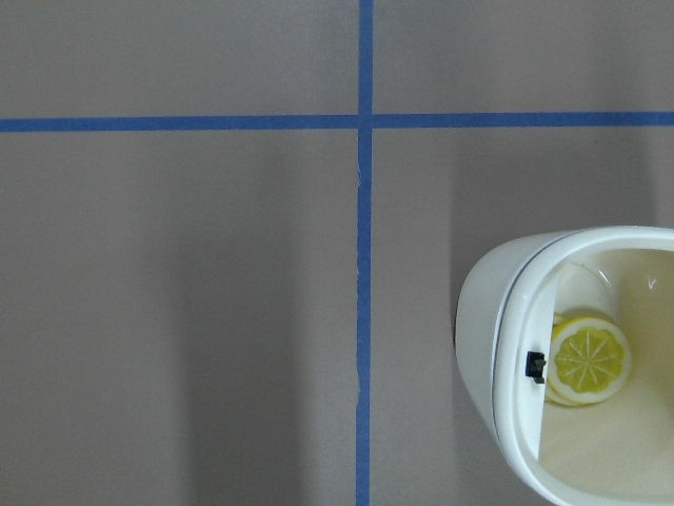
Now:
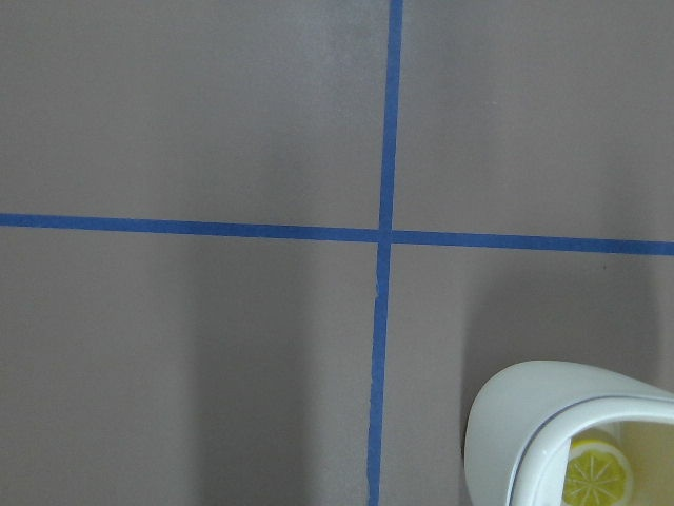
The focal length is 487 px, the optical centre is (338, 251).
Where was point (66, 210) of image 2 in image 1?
[33, 112]
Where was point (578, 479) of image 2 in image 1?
[574, 358]
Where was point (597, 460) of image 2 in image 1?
[593, 337]
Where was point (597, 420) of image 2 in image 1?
[580, 247]
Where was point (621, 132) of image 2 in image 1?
out of view
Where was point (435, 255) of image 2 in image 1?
[418, 138]
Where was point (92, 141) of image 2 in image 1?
[55, 38]
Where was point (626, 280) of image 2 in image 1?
[618, 155]
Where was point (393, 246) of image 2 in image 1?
[374, 131]
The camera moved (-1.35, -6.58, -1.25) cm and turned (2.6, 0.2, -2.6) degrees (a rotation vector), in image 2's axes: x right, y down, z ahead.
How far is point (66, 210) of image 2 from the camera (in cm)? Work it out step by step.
Match in image 1: (33, 112)
Lens distortion: small
Without the rotation = (33, 112) rotated by (-2.6, -0.2, 2.6) degrees = (40, 122)
Disparity in y = 122 - 210 = -88 px
Pixels from centre = 122 - 251 = -129 px
Depth = (focal length * move down - pixels from centre * move ahead) / disparity = (487 * (-6.58) - (-129) * (-1.25)) / (-88) = (-3204.46 - 161.25) / (-88) = -3365.71 / (-88) = 38.2 cm
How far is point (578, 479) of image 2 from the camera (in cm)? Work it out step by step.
Match in image 1: (574, 358)
Lens distortion: small
Without the rotation = (574, 358) rotated by (-2.6, -0.2, 2.6) degrees = (569, 392)
Disparity in y = 392 - 479 = -87 px
Pixels from centre = 392 - 251 = 141 px
Depth = (focal length * move down - pixels from centre * move ahead) / disparity = (487 * (-6.58) - 141 * (-1.25)) / (-87) = (-3204.46 - (-176.25)) / (-87) = -3028.21 / (-87) = 34.8 cm
